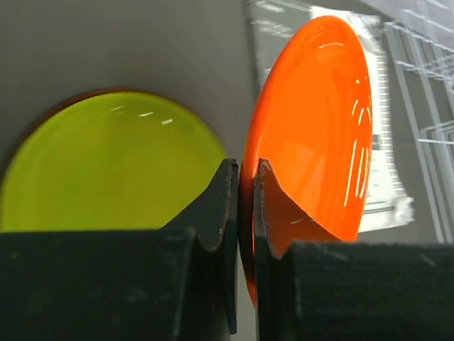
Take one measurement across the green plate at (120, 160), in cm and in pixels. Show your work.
True span ~ 13.8 cm
Edge pixels: (11, 163), (223, 158)
Apparent span = sqrt((223 - 11)**2 + (163 - 158)**2) = 212 px
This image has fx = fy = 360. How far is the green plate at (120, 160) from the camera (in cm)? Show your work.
Depth = focal length * true span / apparent span = 360 * 13.8 / 212 = 23.4 cm
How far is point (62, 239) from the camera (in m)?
0.034
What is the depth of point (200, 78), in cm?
31.3
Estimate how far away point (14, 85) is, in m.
0.228
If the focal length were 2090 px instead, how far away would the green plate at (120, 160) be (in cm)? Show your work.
Depth = focal length * true span / apparent span = 2090 * 13.8 / 212 = 136.0 cm
